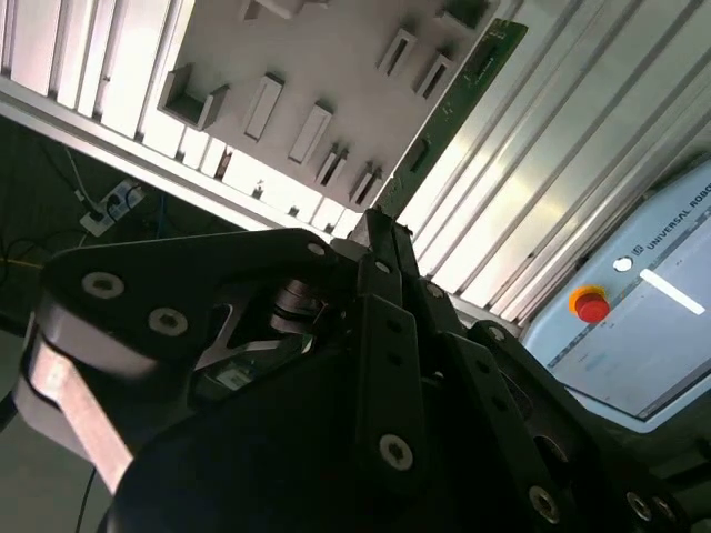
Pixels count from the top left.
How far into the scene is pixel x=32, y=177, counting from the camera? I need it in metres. Somewhere near 1.322 metres.
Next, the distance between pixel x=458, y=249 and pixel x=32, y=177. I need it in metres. Looks like 1.408 metres.
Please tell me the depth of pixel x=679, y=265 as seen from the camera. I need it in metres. The depth is 0.420 metres.
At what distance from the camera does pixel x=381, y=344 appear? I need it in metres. Somewhere near 0.087 metres.
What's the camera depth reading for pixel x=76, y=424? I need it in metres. It's roughly 0.073 metres from the lens.
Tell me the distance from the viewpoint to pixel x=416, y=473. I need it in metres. I'd estimate 0.064 metres.
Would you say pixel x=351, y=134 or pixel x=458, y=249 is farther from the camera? The more distant is pixel x=458, y=249.
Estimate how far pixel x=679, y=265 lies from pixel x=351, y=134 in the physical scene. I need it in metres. Around 0.338 metres.
